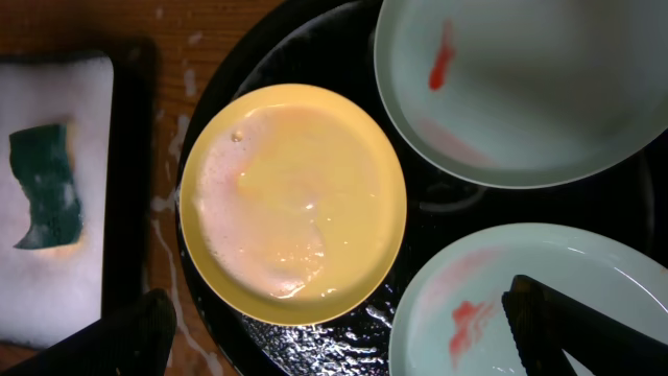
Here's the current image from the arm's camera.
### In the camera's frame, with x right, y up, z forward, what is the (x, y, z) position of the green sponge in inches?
(-10.7, 1.1, 12.3)

